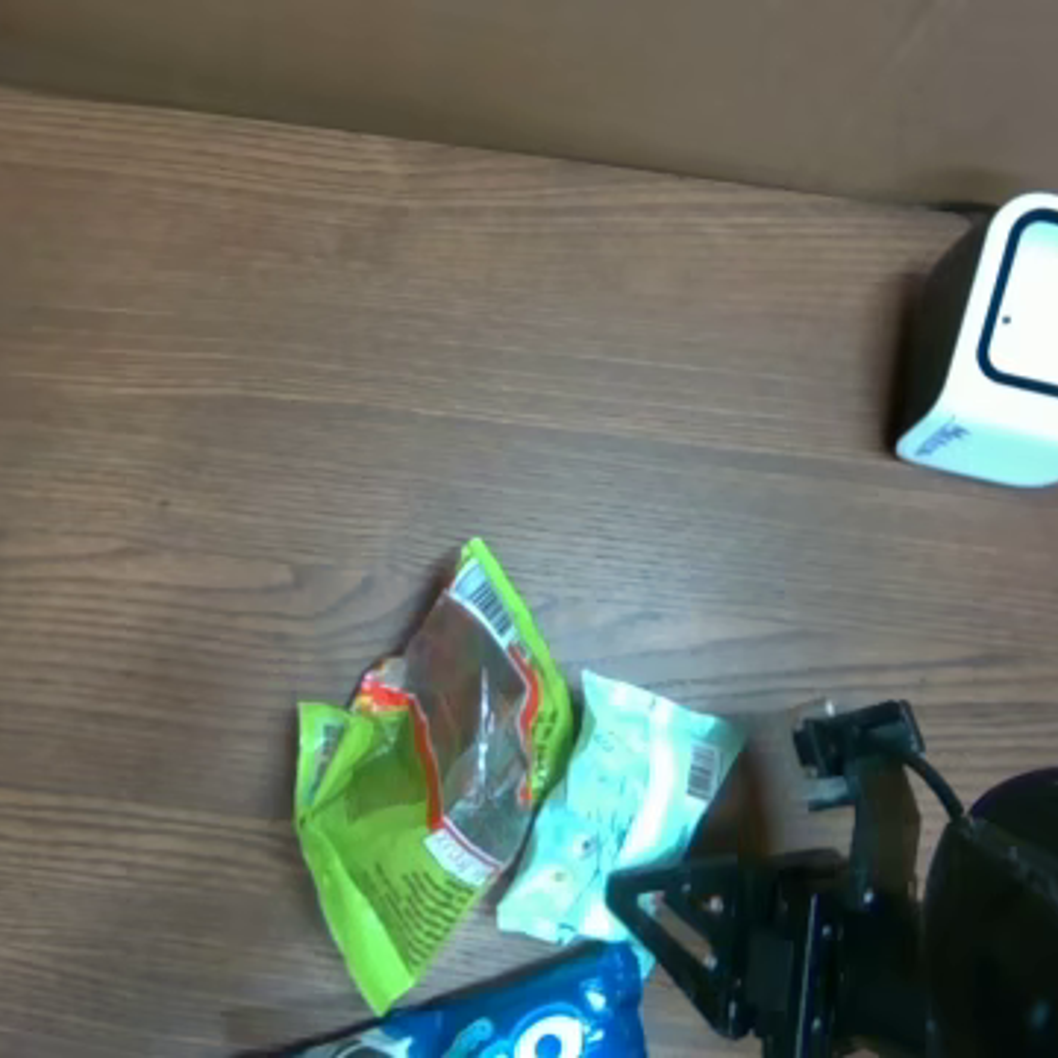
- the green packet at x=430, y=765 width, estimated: 144 millimetres
